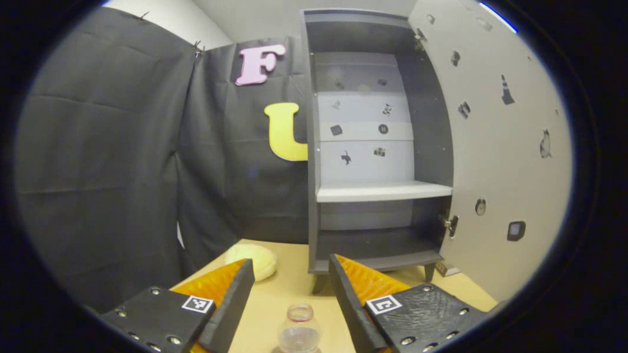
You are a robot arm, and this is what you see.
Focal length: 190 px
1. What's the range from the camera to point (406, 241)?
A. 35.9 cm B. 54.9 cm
B. 54.9 cm
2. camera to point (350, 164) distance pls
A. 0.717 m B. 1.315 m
A. 0.717 m
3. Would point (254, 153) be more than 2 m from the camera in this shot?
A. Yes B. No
B. No
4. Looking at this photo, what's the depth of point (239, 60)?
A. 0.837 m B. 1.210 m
A. 0.837 m
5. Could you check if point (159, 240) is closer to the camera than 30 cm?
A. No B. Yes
A. No
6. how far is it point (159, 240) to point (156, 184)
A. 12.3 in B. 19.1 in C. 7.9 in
A. 12.3 in
